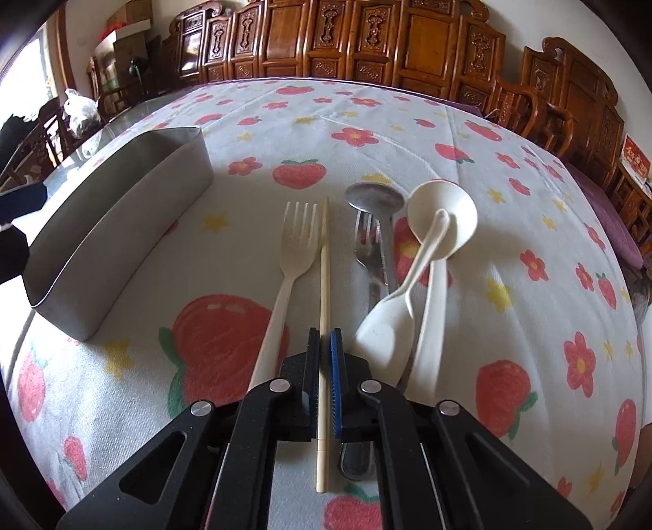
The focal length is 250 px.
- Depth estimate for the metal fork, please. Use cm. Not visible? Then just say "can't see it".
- Maybe 16.4 centimeters.
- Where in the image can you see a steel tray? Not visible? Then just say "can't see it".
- (118, 228)
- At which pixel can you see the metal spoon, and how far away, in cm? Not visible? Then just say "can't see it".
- (373, 198), 17.4 centimeters
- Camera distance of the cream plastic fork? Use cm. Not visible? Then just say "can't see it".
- It's about 15.3 centimeters away.
